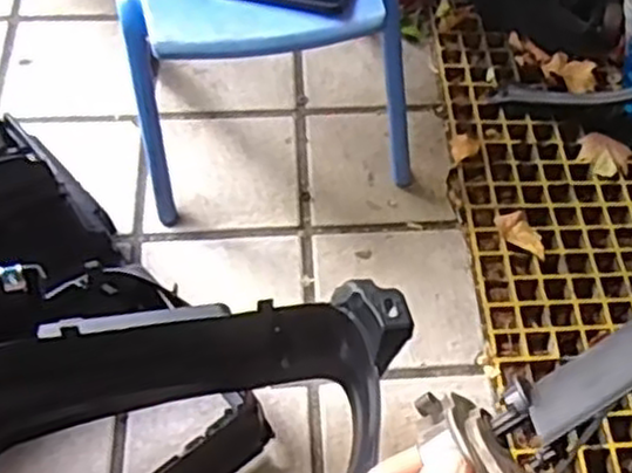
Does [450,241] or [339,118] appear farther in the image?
[339,118]

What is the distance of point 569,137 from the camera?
121.8 centimetres

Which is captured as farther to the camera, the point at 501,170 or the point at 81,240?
the point at 501,170

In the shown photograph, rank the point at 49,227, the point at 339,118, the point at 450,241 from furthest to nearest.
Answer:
the point at 339,118
the point at 450,241
the point at 49,227

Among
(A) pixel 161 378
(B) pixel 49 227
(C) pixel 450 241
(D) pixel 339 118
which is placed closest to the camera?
(A) pixel 161 378

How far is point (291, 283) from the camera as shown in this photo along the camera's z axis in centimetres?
105.8

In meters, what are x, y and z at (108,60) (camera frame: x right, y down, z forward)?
(-0.309, -0.265, 1.312)

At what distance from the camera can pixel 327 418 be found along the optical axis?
37.70 inches

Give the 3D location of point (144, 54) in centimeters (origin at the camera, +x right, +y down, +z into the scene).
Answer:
(-19.2, -20.7, 98.6)

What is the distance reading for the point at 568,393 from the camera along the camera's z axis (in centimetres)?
30.6

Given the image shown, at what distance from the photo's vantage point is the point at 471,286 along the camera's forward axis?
3.472ft

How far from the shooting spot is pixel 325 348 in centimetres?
82.6

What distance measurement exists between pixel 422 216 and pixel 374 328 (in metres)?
0.376

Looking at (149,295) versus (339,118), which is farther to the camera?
(339,118)

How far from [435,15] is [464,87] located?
0.162m

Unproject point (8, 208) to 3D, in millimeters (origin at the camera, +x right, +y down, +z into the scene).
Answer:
(-327, -29, 943)

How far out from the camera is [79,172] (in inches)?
46.12

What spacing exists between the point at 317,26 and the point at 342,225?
0.284 metres

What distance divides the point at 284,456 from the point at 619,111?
73.2 centimetres

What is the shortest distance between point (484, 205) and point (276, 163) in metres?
0.293

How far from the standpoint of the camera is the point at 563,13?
1.303 metres

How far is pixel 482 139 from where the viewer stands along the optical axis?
120.4cm

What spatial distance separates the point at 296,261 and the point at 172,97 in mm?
349
